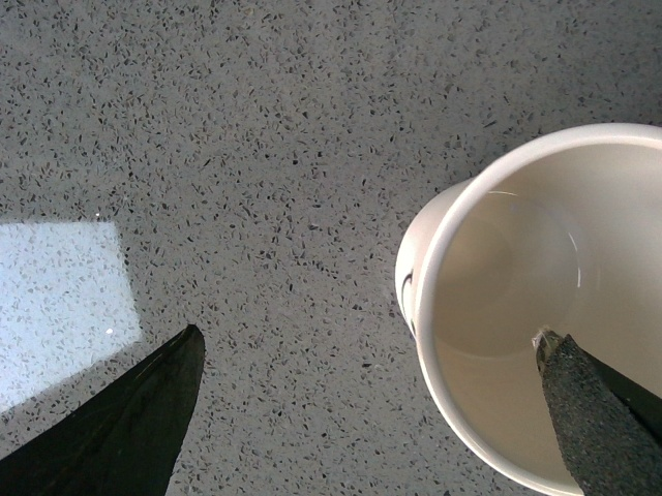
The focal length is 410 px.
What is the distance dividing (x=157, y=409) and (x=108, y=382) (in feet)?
0.47

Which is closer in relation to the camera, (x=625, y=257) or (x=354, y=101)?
(x=625, y=257)

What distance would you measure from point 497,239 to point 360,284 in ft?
0.21

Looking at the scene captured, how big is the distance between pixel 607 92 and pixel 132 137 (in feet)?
0.70

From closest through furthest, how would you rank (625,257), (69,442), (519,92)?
(69,442) < (625,257) < (519,92)

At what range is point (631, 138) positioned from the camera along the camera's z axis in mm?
92

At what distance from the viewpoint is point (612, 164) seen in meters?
0.12

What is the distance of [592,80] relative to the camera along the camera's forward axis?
17.9 cm

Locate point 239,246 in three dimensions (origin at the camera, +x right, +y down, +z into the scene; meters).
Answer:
(-0.042, -0.004, 0.189)

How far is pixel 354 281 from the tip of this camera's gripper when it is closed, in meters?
0.09

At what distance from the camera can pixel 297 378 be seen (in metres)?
0.19

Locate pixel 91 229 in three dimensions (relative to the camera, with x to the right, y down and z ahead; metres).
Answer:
(-0.112, -0.011, 0.192)

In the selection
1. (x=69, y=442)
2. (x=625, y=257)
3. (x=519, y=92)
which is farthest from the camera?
(x=519, y=92)

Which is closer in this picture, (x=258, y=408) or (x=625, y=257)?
(x=625, y=257)

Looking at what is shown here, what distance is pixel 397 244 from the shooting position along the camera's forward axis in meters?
0.19

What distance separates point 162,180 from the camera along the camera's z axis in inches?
7.43

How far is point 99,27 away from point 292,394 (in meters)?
0.19

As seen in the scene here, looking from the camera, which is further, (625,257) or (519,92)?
(519,92)

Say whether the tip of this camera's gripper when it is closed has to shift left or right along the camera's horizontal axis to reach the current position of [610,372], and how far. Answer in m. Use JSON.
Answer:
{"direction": "right", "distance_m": 0.048}

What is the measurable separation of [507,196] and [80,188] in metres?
0.19

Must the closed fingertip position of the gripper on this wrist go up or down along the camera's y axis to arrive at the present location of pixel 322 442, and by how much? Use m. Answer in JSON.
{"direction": "down", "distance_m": 0.068}

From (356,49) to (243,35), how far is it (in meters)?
0.05

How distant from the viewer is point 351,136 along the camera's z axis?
0.18 m

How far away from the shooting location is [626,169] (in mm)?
116

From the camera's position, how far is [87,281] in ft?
0.64

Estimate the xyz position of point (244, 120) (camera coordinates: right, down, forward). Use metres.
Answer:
(-0.039, -0.060, 0.185)

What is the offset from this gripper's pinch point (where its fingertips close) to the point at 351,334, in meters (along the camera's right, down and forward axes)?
(0.001, 0.016, 0.088)
